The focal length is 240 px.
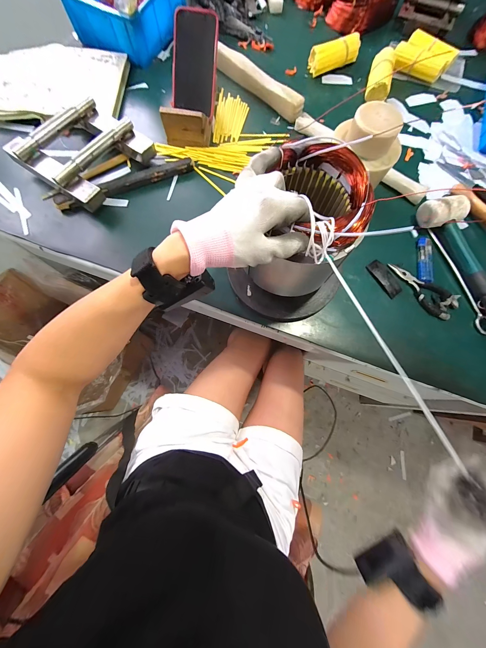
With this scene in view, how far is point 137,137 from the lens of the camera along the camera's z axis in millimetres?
458

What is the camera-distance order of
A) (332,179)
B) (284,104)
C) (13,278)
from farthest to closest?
(13,278) > (284,104) > (332,179)

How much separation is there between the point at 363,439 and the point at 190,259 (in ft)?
3.740

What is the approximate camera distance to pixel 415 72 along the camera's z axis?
0.534m

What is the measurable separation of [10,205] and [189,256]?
475mm

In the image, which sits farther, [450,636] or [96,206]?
[450,636]

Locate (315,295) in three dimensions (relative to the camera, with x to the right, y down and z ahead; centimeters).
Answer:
(12.1, -4.8, 40.2)

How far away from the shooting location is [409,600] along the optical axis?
0.287 meters

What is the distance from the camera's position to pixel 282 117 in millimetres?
517

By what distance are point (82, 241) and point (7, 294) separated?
0.539 metres

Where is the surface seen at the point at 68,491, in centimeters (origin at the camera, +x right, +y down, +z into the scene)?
(-37.6, 36.2, 51.7)

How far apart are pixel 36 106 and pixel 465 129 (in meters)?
0.881

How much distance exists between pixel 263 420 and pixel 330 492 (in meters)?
0.664

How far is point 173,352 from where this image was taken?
1.100 metres

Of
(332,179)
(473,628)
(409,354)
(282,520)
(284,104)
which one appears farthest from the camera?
(473,628)

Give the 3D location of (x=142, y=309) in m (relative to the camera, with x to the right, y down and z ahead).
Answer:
(-0.104, -0.015, 0.247)

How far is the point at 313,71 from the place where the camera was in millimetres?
541

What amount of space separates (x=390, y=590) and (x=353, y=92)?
887 millimetres

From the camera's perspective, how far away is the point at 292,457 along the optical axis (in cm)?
50.0

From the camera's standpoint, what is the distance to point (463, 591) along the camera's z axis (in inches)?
34.42

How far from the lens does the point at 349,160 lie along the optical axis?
0.269 m

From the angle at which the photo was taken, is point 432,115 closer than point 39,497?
No

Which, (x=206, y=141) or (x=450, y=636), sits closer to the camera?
(x=206, y=141)
